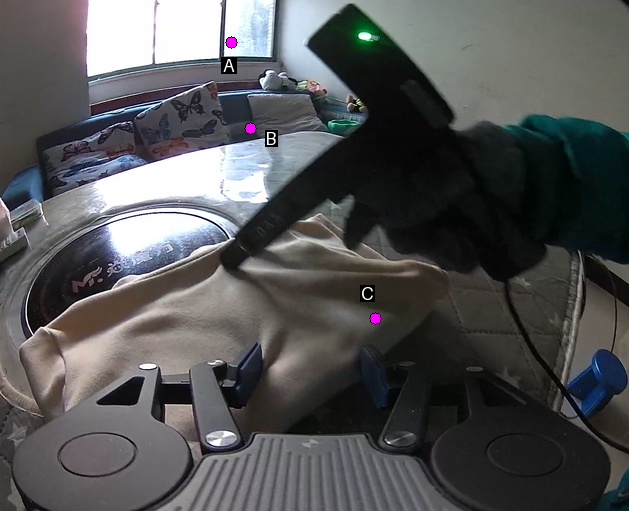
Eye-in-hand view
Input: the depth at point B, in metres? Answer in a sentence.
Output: It's roughly 2.29 metres from the lens.
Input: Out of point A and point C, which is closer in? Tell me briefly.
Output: Looks like point C.
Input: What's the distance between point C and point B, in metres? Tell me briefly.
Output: Estimated: 2.42 metres.
